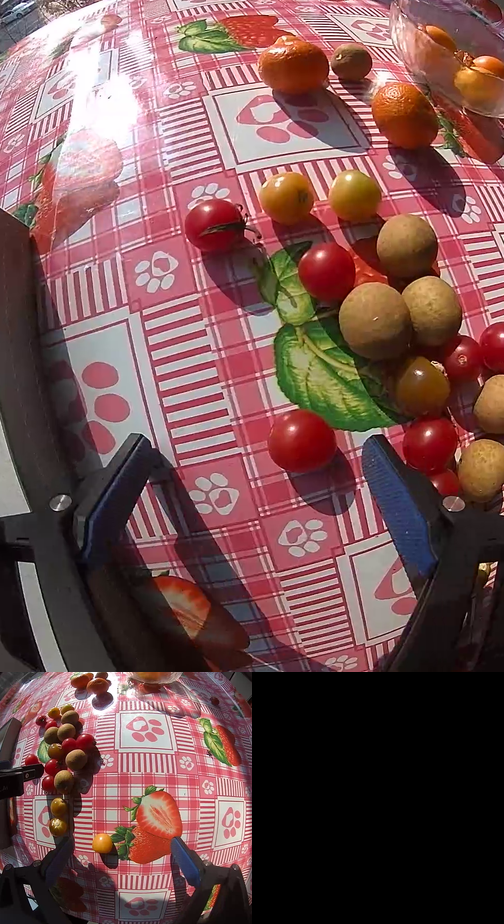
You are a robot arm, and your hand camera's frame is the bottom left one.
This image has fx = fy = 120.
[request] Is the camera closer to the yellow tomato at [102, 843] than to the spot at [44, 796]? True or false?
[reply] true
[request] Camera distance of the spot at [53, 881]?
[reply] Close to 2.2 inches.
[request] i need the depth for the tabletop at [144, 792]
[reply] It's roughly 5.0 inches from the lens.
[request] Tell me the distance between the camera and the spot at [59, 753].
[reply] That's 5.0 inches.
